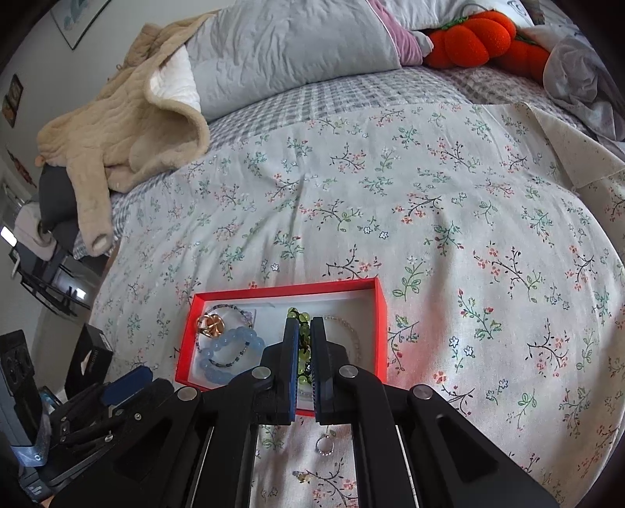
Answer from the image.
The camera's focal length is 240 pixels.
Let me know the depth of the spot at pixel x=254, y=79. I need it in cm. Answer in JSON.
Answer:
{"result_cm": 50.4}
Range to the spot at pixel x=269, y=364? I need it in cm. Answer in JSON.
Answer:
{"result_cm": 8.6}
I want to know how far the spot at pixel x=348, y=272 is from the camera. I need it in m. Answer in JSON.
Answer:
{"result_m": 0.231}
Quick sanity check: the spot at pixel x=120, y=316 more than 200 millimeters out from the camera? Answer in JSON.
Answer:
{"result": true}
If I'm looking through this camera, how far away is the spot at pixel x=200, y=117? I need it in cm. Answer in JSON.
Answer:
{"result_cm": 42.5}
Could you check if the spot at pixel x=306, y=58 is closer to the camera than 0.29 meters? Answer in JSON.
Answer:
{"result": false}
